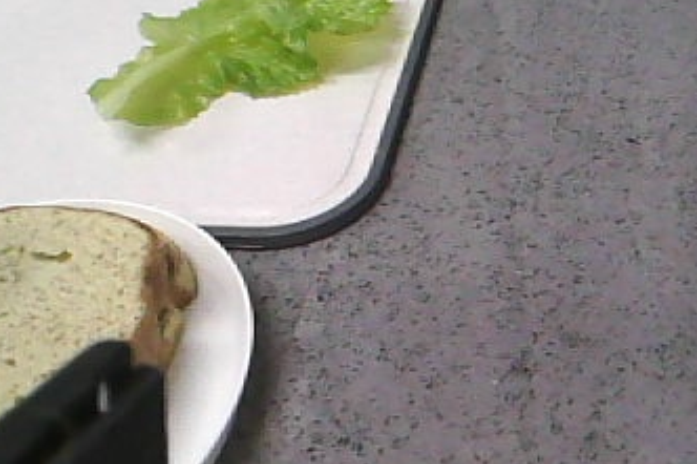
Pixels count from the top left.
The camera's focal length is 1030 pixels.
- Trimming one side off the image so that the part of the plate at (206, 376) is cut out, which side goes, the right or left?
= left
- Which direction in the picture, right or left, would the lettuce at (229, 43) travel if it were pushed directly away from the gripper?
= left
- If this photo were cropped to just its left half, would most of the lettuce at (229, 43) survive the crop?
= yes
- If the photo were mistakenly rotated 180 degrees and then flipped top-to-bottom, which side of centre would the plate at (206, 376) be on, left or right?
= right
